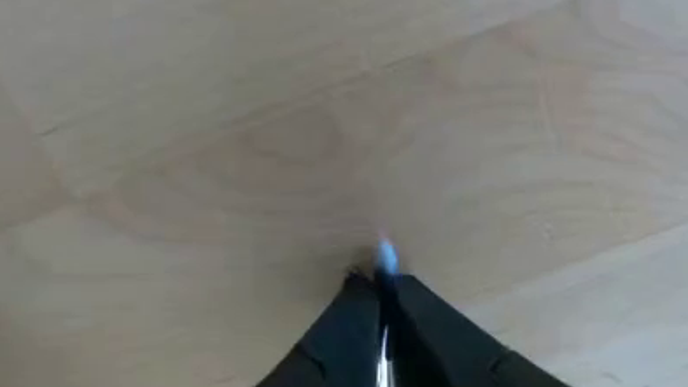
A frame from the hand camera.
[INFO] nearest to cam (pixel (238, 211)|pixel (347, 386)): pixel (347, 386)
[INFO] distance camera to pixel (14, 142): 8.6 cm
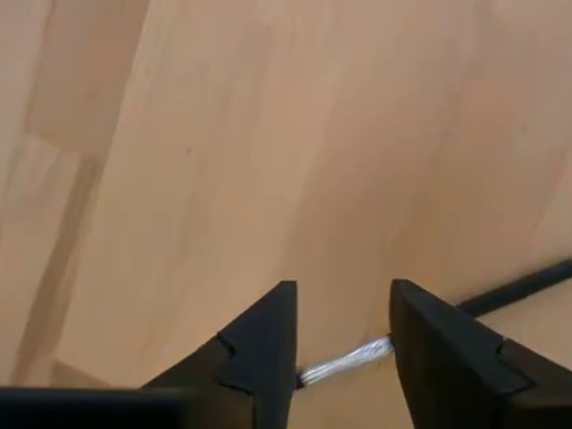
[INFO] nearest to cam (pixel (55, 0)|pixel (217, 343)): pixel (217, 343)
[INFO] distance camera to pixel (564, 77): 16.5 cm
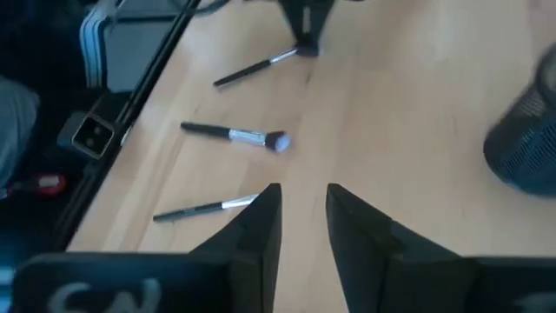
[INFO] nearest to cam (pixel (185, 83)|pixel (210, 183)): pixel (210, 183)
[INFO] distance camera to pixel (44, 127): 40.9 cm
